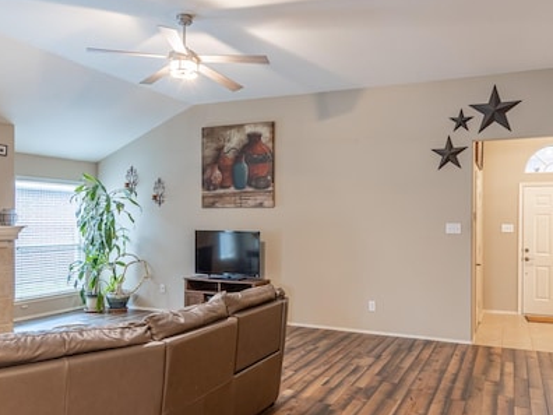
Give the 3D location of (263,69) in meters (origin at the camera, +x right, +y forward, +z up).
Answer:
(-0.13, 5.15, 1.53)

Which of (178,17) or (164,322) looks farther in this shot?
(178,17)

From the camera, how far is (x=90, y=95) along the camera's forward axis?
5895mm

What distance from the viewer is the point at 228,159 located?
21.7ft

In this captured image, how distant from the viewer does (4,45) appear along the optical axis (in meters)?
4.67

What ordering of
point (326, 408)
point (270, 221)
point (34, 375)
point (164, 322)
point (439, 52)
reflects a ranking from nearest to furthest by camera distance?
point (34, 375), point (164, 322), point (326, 408), point (439, 52), point (270, 221)

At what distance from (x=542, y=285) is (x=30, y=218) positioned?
7.62m

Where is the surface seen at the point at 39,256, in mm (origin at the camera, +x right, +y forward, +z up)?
(-3492, 7027, -735)

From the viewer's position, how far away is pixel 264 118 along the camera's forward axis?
6.40m

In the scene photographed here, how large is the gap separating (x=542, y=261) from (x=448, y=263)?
236 cm

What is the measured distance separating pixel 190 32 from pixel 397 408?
361cm

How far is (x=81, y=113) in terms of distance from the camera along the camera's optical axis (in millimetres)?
6211

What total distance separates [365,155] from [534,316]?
356cm

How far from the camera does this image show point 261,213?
6.37 m

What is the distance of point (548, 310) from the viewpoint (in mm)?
6410

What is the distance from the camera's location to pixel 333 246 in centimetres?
587

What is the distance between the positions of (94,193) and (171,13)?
3959mm

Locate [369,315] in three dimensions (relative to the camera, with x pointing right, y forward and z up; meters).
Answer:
(1.17, 5.59, -1.35)

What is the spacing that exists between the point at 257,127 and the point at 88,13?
2835 mm

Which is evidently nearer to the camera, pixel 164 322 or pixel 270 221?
pixel 164 322

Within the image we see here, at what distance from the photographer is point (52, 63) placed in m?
5.11

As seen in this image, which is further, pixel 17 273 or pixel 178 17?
pixel 17 273

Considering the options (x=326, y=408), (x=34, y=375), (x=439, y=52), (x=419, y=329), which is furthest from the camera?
(x=419, y=329)
